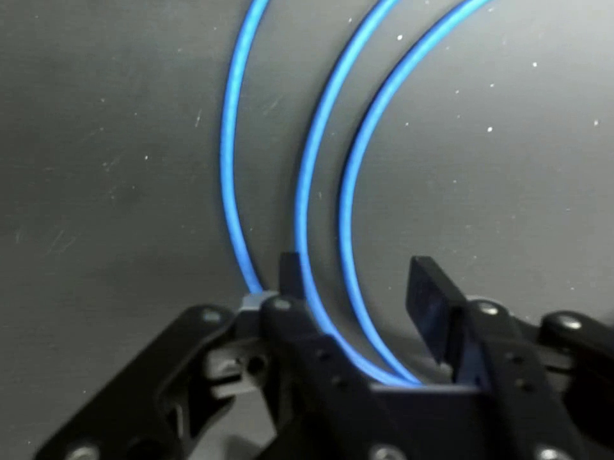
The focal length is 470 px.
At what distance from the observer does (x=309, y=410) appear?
8.6 centimetres

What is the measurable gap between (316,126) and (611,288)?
0.166 m

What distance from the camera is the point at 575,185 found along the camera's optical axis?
0.225m

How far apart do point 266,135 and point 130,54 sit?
6.7cm

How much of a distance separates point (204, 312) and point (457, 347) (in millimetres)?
70

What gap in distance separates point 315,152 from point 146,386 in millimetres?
140

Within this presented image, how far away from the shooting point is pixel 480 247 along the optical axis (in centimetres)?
23.1

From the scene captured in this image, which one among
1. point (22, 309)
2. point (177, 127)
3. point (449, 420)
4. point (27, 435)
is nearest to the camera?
point (449, 420)

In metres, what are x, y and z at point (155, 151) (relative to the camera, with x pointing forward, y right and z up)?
(0.208, -0.069, 0.036)

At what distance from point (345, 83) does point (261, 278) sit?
9.8cm

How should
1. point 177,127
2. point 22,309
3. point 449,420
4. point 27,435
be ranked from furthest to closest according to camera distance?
point 27,435 → point 22,309 → point 177,127 → point 449,420

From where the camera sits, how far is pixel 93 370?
0.239 meters

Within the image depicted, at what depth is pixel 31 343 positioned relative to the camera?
0.761 ft

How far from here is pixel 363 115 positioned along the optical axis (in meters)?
0.209

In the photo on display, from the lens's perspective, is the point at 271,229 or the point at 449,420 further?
the point at 271,229

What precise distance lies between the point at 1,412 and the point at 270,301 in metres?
0.210

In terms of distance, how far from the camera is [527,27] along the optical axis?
0.670ft

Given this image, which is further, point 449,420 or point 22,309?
point 22,309

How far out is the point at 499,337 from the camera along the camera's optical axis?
11.0 cm

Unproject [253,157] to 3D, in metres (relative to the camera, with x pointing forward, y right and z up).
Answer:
(0.212, -0.024, 0.033)

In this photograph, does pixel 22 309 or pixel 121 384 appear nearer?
pixel 121 384

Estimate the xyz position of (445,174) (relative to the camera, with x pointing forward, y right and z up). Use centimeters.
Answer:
(22.0, 6.3, 2.5)

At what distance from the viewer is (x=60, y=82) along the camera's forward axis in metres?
0.197
